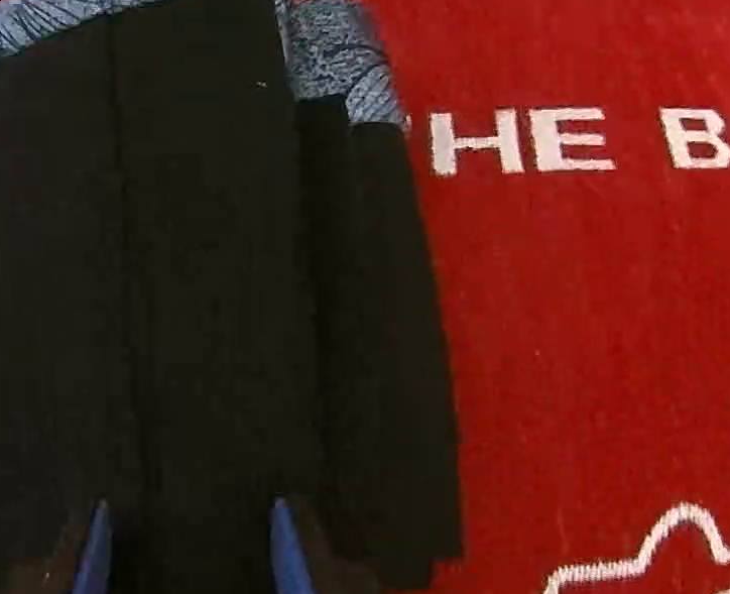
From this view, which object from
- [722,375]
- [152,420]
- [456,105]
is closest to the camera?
[152,420]

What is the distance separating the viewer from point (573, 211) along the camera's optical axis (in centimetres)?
18.9

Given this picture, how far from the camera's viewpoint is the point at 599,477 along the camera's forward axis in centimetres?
16.2

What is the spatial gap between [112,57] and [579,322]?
0.486 feet

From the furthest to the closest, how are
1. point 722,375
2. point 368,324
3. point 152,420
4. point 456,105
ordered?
point 456,105, point 722,375, point 368,324, point 152,420

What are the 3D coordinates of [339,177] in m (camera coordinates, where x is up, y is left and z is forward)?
(0.029, 0.006, 0.150)

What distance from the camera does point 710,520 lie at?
0.154 meters

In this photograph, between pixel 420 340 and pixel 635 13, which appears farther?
pixel 635 13

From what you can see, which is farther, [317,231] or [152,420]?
[317,231]

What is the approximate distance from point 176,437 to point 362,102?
10.0 cm

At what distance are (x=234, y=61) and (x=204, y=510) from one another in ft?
0.345

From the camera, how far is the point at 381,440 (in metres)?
0.137

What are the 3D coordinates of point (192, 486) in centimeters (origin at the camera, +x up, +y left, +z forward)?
(-3.9, 3.4, 11.8)

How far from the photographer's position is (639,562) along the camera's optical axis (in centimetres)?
15.3

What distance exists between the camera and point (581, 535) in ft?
0.516

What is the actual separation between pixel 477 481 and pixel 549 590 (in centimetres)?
3.8

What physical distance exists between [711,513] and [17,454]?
0.190m

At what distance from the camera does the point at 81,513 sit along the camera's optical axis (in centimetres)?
9.5

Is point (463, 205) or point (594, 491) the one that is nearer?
point (594, 491)

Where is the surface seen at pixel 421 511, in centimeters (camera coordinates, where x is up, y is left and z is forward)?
(-4.9, -1.5, 13.8)

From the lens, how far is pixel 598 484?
0.162m

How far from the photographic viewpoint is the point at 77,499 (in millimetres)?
120

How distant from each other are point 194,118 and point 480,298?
95 mm
